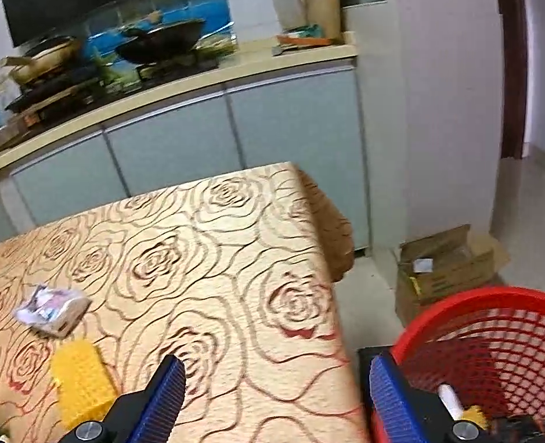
closer to camera: the spot at pixel (331, 414) or the spot at pixel (175, 148)? -> The spot at pixel (331, 414).
Is the spot at pixel (426, 432) or the spot at pixel (276, 370) the nearer one? -> The spot at pixel (426, 432).
Give the depth of the spot at pixel (128, 171) relative to the camera. (Unit: centimeters) -> 100.2 cm.
Depth check: which is nearer the camera, the spot at pixel (453, 188) or the spot at pixel (55, 272)? -> The spot at pixel (55, 272).
Give the 3D distance separating the spot at pixel (331, 414) and the spot at pixel (426, 432). (Unit: centimeters) -> 13.1 cm.
